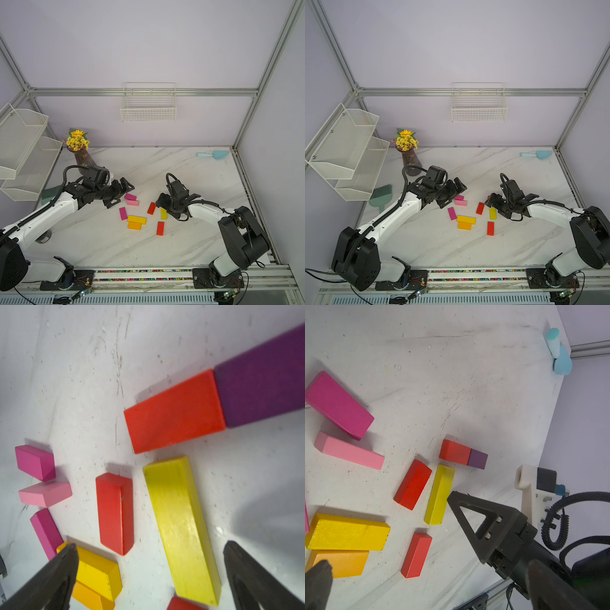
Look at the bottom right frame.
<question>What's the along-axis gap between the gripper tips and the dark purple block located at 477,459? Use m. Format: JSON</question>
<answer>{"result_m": 0.259}</answer>
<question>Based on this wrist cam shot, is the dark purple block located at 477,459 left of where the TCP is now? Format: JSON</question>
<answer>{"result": false}</answer>
